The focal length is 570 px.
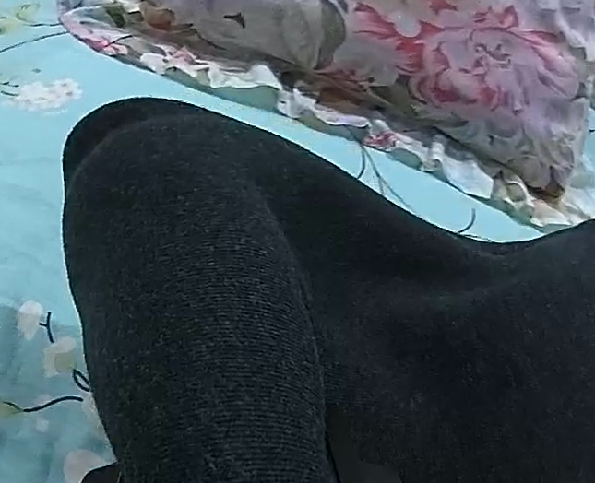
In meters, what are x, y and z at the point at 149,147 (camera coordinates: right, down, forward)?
(-0.034, -0.022, 0.127)

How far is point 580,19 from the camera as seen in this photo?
40.8cm

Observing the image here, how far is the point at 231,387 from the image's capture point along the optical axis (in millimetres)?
86

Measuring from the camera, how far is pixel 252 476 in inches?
3.04

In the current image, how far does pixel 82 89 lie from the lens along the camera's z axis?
307 mm

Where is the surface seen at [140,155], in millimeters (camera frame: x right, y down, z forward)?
(-35, -20, 125)

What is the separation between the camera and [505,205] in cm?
40.4

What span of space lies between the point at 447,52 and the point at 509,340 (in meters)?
0.292

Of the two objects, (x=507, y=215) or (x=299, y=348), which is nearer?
(x=299, y=348)

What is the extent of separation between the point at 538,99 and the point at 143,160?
0.370 meters

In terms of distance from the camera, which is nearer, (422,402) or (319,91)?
(422,402)

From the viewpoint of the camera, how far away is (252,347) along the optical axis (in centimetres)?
9.2

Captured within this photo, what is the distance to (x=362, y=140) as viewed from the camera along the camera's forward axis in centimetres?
38.3

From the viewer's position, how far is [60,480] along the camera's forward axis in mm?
161

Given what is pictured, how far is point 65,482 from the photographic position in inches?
6.36

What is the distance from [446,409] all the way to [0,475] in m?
0.137

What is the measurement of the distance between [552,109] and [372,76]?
15.2 centimetres

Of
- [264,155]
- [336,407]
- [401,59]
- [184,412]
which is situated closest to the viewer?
[184,412]

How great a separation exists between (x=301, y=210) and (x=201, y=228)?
42 mm

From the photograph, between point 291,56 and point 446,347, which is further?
point 291,56

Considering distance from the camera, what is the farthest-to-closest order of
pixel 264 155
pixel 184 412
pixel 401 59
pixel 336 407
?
1. pixel 401 59
2. pixel 264 155
3. pixel 336 407
4. pixel 184 412

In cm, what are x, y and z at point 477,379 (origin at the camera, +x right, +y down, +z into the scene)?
(4.5, 3.4, 13.4)

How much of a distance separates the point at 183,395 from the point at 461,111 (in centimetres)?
36.3
